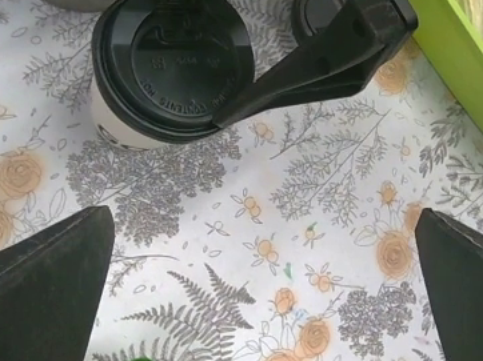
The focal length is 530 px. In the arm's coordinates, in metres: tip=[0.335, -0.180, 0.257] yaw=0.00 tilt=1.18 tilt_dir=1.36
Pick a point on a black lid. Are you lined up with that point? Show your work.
Black lid: pixel (171, 43)
Going straight down, the gripper lands at: (108, 261)
Offset right in the image ≈ 0.001 m
Offset up in the image ≈ 0.107 m
Image right, in the arm's axes = (cos(yaw), sin(yaw)) = (cos(0.00), sin(0.00)) = (1.000, 0.000)
Image up, in the arm's axes = (-sin(yaw), cos(yaw)) = (0.000, 1.000)
Move = offset right × image right + offset up × image up = 0.001 × (1.000, 0.000) + 0.107 × (0.000, 1.000) = (0.001, 0.107) m
Target = tip + move = (0.335, -0.180) + (0.001, 0.107) = (0.336, -0.073) m
Length of the move = √(0.001² + 0.107²) = 0.107 m
Lined up (within 0.02 m)? 0.107 ≥ 0.02, so no
